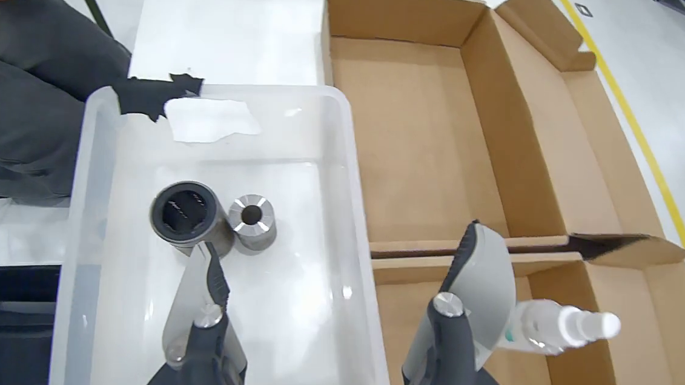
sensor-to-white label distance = 10 in
